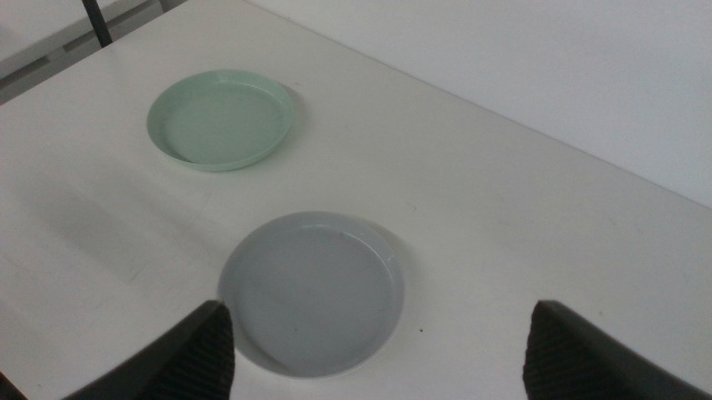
Q: Checking: how far is the surface at column 185, row 31 from the surface at column 689, row 156? Round it.
A: 71 centimetres
Q: How much distance separates the camera from the surface at column 689, row 156? Round it.
A: 58 centimetres
Q: What's the camera's distance to the surface at column 465, row 186? Round it.
A: 61 centimetres
Q: What's farther from the viewpoint: the surface at column 377, row 231 or the surface at column 185, row 31?
A: The surface at column 185, row 31
Q: how far away is the surface at column 472, row 190 from the camera in this shot
Round it.
A: 60 centimetres
